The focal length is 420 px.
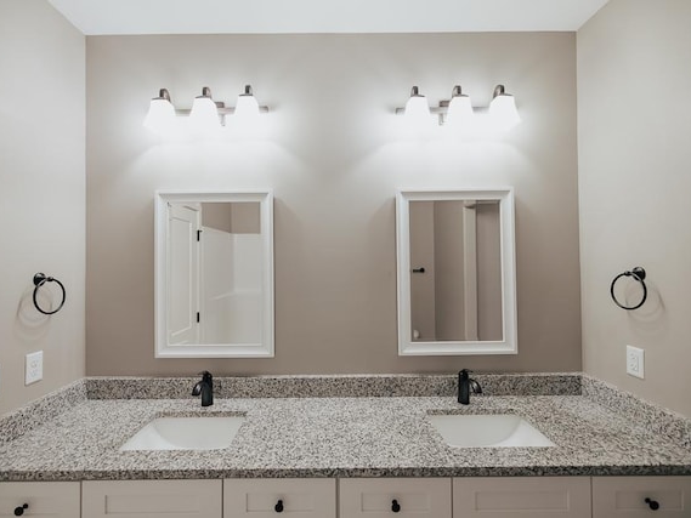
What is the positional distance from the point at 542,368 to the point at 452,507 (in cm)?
89

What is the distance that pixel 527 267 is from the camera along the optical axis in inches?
76.4

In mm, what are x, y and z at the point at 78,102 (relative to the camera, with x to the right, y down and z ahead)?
(-1180, -692, 1821)

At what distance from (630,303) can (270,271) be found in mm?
1453

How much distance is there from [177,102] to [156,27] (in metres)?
0.33

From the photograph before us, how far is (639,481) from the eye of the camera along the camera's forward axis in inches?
51.8

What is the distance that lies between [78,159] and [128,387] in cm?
104

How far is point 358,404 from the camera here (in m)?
1.80

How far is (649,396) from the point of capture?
1.55m

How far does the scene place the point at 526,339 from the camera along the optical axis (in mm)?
1937

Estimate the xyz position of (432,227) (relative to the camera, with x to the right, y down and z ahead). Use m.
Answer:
(0.39, -0.14, 1.90)

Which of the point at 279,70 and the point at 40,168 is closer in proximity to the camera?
the point at 40,168

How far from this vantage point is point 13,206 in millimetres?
1447

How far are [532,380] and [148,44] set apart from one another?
2.32 metres

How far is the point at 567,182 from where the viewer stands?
1939 mm

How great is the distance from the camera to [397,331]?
1.91m

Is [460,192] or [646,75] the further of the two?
[460,192]

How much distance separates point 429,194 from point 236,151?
2.95 feet

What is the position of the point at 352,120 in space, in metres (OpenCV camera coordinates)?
(0.03, -0.63, 1.92)

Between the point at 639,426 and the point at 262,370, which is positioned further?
the point at 262,370

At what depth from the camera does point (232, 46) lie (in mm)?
1907
